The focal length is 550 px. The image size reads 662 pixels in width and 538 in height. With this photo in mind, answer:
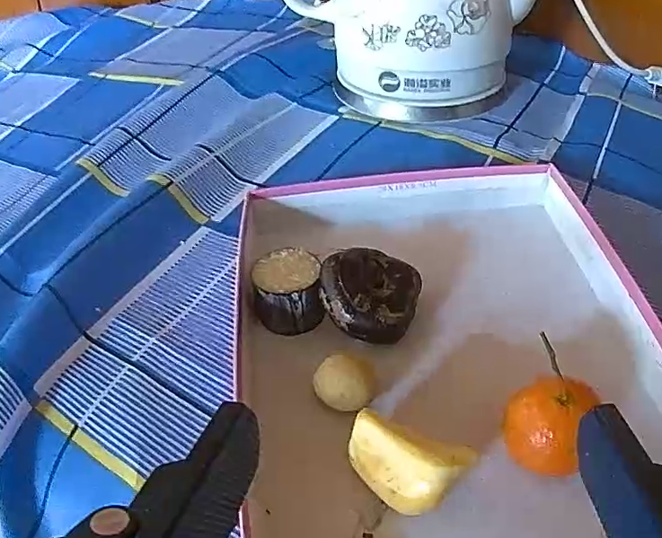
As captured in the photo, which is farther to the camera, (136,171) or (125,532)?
(136,171)

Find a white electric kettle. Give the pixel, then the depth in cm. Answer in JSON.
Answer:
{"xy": [421, 14], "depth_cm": 36.8}

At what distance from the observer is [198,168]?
0.368 meters

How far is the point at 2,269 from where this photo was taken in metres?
0.318

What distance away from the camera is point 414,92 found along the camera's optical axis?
1.356 feet

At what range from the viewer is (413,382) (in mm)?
247

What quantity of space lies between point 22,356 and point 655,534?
0.917ft

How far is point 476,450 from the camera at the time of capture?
21.8 centimetres

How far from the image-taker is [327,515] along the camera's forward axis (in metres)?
0.203

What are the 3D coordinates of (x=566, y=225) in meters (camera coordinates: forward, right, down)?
(0.300, 0.136, -0.025)

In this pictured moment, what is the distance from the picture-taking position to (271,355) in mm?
264

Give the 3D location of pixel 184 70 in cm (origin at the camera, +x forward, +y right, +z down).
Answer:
(53.9, -15.8, -20.4)

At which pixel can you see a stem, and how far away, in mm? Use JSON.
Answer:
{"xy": [552, 358], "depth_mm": 247}

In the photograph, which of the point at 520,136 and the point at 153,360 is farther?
the point at 520,136

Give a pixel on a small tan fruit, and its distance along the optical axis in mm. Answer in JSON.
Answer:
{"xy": [342, 380], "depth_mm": 226}

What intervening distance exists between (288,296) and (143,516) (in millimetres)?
182

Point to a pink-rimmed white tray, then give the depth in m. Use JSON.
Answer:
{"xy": [638, 309], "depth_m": 0.233}

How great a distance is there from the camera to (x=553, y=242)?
0.999 ft

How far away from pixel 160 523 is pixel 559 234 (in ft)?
0.952

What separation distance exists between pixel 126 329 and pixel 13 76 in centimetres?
53.2

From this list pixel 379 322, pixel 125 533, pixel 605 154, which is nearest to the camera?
pixel 125 533
